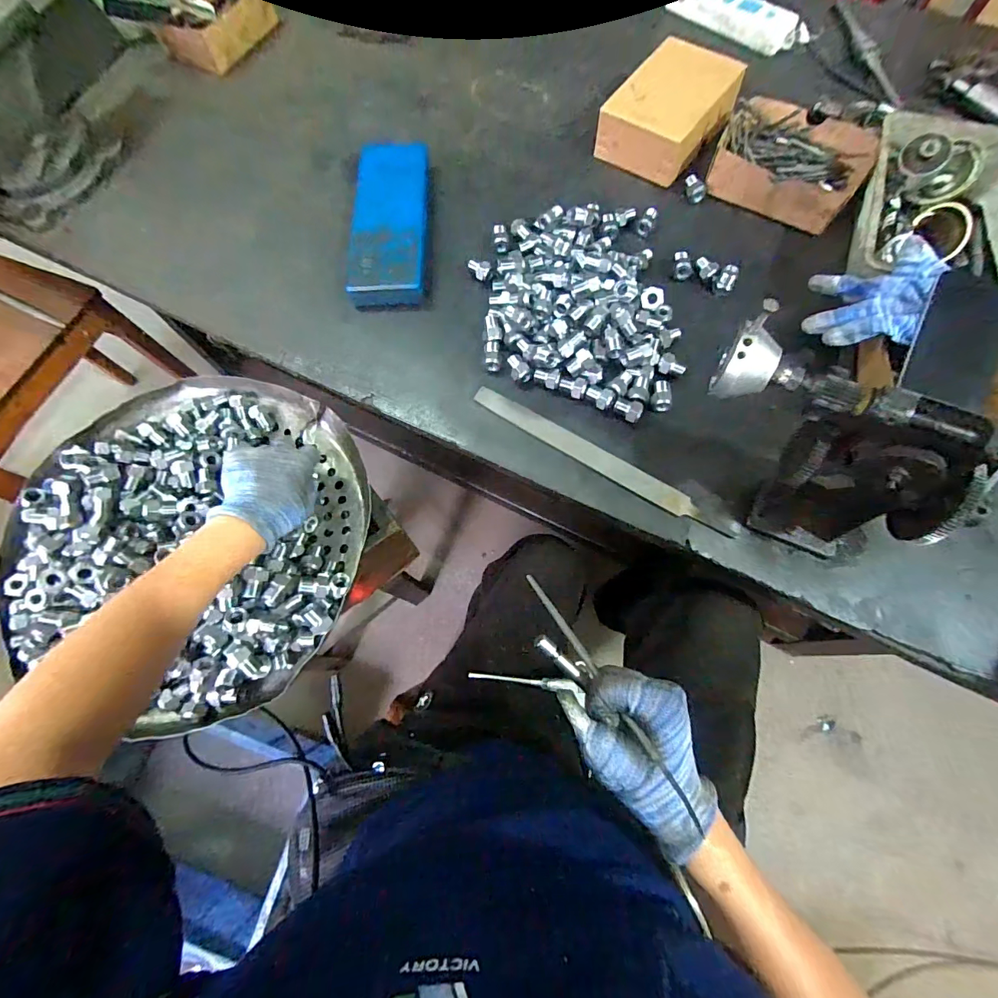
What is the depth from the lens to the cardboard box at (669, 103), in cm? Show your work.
Edges: (716, 52), (617, 168)
Real size across the view ~ 20.2 cm
Apparent size = sqrt((716 - 617)**2 + (168 - 52)**2) = 153 px
Focal length ~ 440 px
Depth = focal length * real size / apparent size = 440 * 20.2 / 153 = 58.1 cm
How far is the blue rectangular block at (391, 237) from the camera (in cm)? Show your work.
Edges: (387, 143), (386, 308)
Real size across the view ~ 21.0 cm
Apparent size = sqrt((387 - 386)**2 + (308 - 143)**2) = 165 px
Depth = focal length * real size / apparent size = 440 * 21.0 / 165 = 56.0 cm
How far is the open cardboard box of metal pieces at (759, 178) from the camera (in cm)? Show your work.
Edges: (720, 137), (860, 188)
Real size across the view ~ 18.8 cm
Apparent size = sqrt((860 - 720)**2 + (188 - 137)**2) = 149 px
Depth = focal length * real size / apparent size = 440 * 18.8 / 149 = 55.5 cm
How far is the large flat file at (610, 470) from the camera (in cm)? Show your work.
Edges: (475, 401), (735, 520)
Real size across the view ~ 29.7 cm
Apparent size = sqrt((735 - 475)**2 + (520 - 401)**2) = 286 px
Depth = focal length * real size / apparent size = 440 * 29.7 / 286 = 45.7 cm
